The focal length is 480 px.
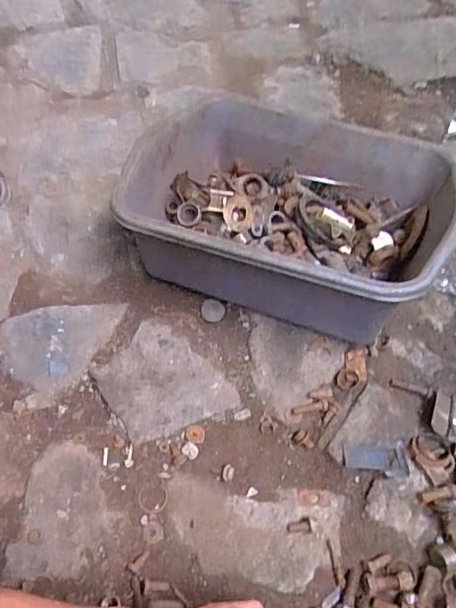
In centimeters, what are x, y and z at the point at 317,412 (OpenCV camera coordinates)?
(9.2, 11.3, 49.4)

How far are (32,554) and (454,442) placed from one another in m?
0.417

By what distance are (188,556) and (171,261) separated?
1.071ft

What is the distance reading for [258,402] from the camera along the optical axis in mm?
501

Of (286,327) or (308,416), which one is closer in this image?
(308,416)

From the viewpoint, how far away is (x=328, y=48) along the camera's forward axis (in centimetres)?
87.2

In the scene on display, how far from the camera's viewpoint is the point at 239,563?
411 mm

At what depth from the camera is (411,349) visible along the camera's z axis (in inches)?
21.42

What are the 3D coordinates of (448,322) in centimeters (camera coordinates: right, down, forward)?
(25.4, 2.3, 56.9)

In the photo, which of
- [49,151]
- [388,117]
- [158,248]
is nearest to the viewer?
[158,248]

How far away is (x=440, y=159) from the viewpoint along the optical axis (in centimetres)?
56.0

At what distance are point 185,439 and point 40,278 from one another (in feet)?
0.920

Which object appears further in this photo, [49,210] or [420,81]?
[420,81]

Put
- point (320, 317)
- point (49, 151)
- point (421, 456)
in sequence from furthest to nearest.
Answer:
1. point (49, 151)
2. point (320, 317)
3. point (421, 456)

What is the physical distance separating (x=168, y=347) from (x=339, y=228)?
0.230 metres

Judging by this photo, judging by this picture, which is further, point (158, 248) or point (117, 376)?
point (158, 248)

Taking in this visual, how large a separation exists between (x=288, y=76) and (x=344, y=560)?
2.493 ft

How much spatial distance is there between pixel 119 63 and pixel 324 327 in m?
0.571

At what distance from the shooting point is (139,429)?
47.5 cm

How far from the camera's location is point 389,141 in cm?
58.7

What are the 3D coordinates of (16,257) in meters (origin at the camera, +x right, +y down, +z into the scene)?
(-0.268, -0.058, 0.610)

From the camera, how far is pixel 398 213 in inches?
23.50

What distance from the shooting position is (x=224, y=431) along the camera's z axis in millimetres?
483
